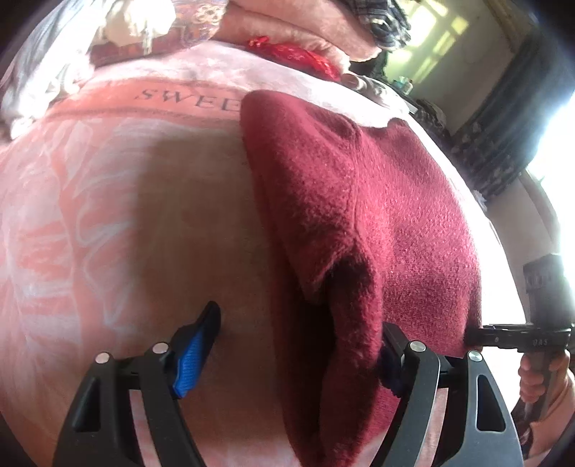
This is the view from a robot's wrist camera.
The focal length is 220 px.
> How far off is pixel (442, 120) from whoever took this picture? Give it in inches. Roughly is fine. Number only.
59
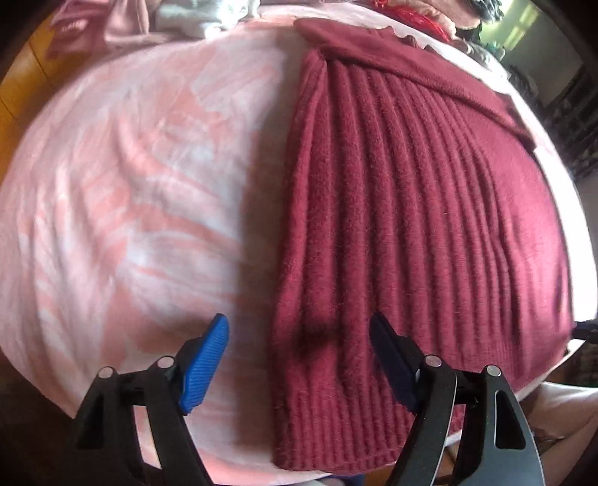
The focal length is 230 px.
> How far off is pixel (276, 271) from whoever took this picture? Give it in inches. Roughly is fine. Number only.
5
